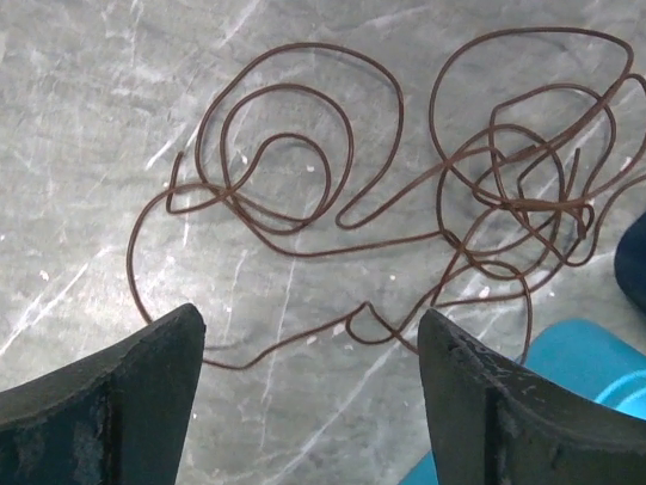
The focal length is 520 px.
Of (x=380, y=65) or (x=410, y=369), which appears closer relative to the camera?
(x=380, y=65)

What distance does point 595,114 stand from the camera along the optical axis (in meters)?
0.21

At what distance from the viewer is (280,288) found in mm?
223

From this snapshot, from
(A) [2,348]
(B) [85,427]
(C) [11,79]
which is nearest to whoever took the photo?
(B) [85,427]

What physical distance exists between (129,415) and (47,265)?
14.6 centimetres

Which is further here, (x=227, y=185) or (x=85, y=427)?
(x=227, y=185)

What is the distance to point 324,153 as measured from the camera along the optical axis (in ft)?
0.69

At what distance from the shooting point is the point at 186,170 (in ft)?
0.69

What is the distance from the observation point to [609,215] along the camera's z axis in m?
0.23

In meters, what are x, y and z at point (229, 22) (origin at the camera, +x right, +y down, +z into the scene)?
(-0.035, -0.084, 0.198)

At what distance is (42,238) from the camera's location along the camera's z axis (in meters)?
0.21

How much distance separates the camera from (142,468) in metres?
0.10

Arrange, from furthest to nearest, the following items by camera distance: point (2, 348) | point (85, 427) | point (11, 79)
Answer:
point (2, 348) → point (11, 79) → point (85, 427)

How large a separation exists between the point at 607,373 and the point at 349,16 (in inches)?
6.64

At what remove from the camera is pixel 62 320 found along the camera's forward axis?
220mm

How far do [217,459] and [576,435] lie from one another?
0.21m

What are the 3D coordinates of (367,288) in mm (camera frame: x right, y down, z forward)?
(20, 20, 226)

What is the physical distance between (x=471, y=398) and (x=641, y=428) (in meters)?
0.03

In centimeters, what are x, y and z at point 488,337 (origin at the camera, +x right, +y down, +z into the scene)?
(7.7, 4.4, 23.5)

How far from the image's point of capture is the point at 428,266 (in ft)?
0.74

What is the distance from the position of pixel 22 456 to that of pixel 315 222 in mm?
163

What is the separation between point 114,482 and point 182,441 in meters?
0.04

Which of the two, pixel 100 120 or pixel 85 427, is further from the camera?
pixel 100 120
